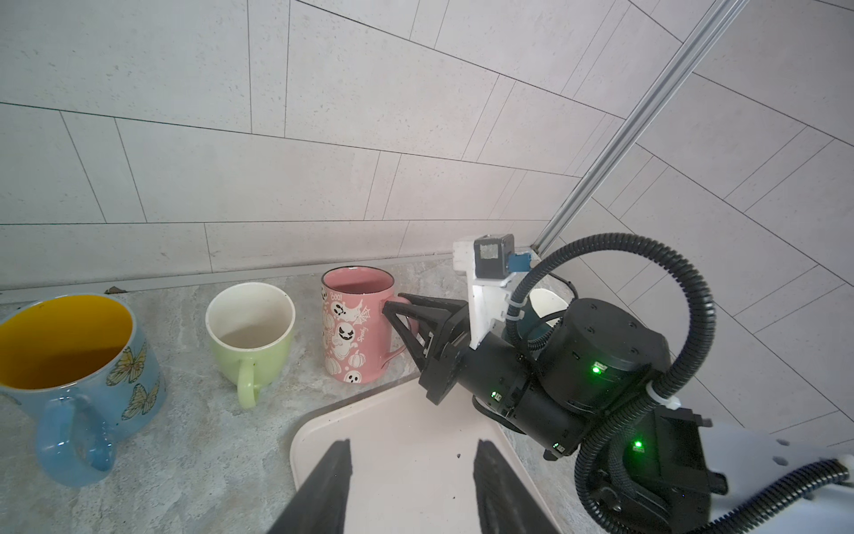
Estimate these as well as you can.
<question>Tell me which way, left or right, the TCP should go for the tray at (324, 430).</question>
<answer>left</answer>
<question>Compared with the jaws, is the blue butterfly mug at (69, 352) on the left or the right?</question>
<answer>left</answer>
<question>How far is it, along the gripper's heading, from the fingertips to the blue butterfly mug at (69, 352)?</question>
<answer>15.8 cm</answer>
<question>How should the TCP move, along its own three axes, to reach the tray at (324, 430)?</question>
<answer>left 10.3 cm, down 21.9 cm, forward 18.7 cm</answer>
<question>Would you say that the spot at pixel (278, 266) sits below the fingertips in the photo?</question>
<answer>no</answer>
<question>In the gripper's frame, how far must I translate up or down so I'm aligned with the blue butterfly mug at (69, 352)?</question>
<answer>down 8.4 cm</answer>
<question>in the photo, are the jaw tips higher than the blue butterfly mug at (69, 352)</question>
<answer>no</answer>
